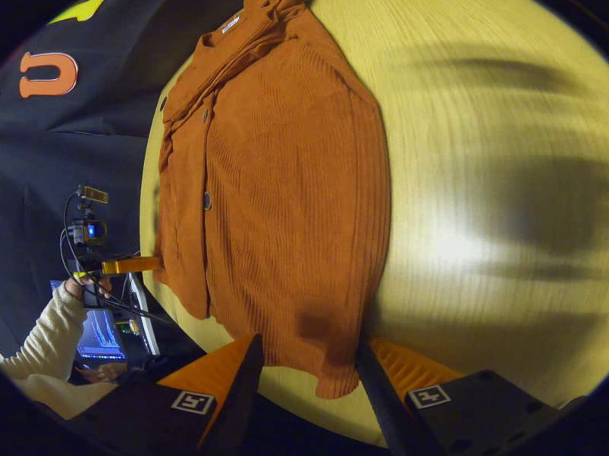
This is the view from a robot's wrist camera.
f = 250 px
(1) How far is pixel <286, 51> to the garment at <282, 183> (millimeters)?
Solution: Roughly 156 millimeters.
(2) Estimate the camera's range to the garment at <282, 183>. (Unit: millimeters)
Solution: Roughly 171 millimeters.
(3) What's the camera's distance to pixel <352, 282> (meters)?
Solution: Roughly 0.129 meters.
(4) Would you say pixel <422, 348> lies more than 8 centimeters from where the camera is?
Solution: Yes.
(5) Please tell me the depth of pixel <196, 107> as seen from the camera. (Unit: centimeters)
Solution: Roughly 29.9 centimeters.
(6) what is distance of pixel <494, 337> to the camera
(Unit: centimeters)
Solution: Roughly 7.8 centimeters.
